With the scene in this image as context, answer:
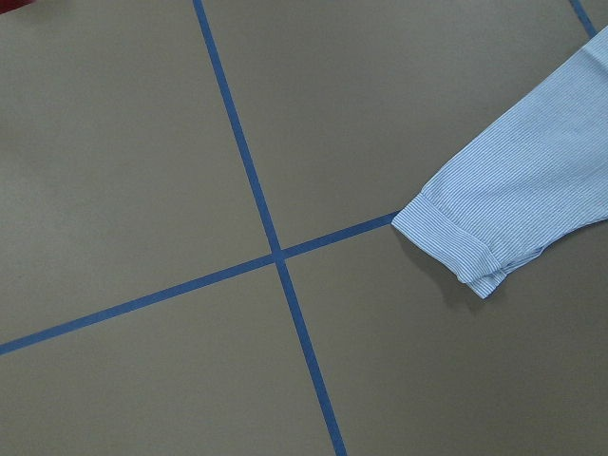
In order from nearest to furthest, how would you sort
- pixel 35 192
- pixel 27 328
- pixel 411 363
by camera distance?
pixel 411 363
pixel 27 328
pixel 35 192

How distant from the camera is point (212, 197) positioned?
0.467 m

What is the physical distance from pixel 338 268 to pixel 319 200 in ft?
0.240

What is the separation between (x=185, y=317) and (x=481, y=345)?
0.942ft

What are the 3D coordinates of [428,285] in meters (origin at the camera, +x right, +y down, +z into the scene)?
(0.122, 0.054, 0.433)

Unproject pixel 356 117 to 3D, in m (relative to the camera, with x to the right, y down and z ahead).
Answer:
(0.056, -0.122, 0.476)

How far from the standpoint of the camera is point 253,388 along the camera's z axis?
1.388 feet

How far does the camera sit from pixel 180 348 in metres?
0.436

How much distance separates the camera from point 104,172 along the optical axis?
482mm

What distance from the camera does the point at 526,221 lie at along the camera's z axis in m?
0.433

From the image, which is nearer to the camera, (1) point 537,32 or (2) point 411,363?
(2) point 411,363

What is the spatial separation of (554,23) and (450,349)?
373 mm

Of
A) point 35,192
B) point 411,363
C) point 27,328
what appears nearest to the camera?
point 411,363

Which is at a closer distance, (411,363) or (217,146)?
(411,363)

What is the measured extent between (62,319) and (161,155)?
0.651 feet

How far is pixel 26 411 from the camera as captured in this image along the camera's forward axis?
43.3cm

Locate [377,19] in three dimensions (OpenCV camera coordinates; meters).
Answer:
(0.083, -0.239, 0.500)

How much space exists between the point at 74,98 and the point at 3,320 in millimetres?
254

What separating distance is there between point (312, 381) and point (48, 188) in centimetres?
34.9

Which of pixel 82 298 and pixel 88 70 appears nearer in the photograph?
pixel 82 298

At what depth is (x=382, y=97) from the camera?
479 mm

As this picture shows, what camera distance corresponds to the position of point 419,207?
0.443 metres

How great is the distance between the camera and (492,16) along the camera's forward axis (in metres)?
0.491
